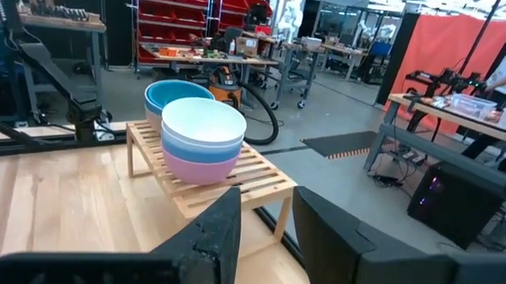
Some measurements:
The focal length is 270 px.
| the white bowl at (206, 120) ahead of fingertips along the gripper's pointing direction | 37 centimeters |
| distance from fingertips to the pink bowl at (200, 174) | 37 centimeters |
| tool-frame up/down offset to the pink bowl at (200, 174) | 15 centimeters down |
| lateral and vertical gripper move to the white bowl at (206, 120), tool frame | 7 centimeters to the left; 6 centimeters down |
